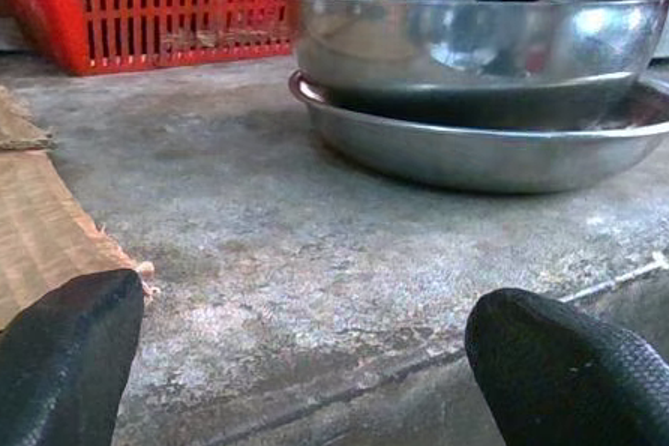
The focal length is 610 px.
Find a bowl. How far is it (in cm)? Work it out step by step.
Location: (393, 47)
Endpoints: (294, 45), (649, 61)
Apparent size = sqrt((649 - 294)^2 + (61 - 45)^2) = 355 px
Physical size: about 13.4 cm
Depth = focal length * physical size / apparent size = 610 * 13.4 / 355 = 23.0 cm
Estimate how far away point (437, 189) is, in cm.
23.1
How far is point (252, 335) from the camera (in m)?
0.147
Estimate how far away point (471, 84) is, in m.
0.212
